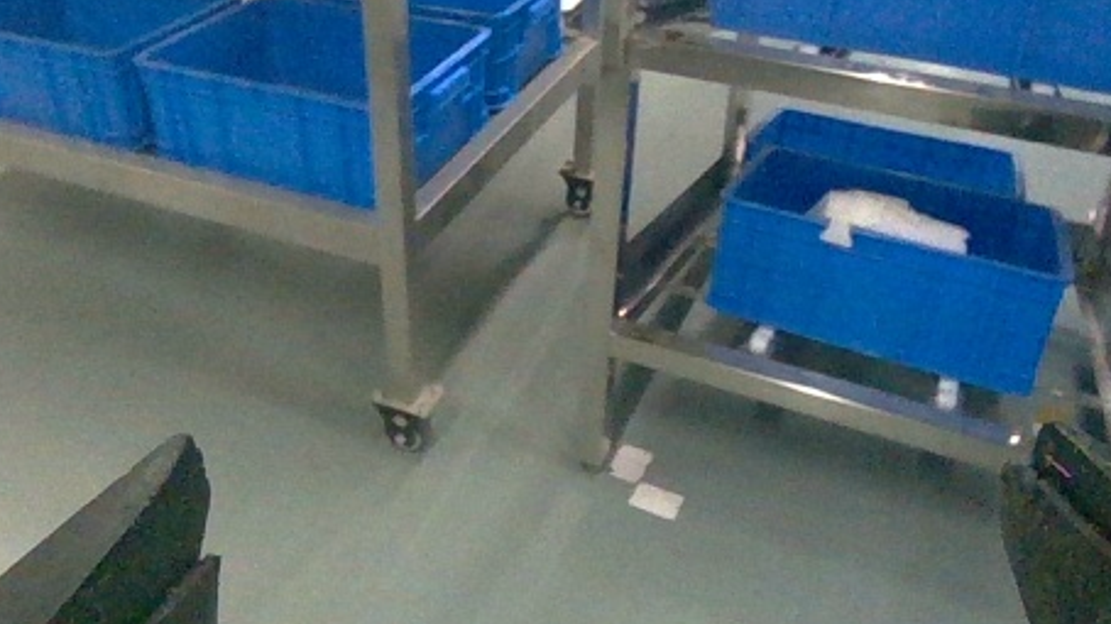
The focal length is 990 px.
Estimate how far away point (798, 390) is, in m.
1.218
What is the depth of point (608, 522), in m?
1.366
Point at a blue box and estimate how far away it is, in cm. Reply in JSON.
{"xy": [967, 316], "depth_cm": 119.9}
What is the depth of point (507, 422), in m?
1.534
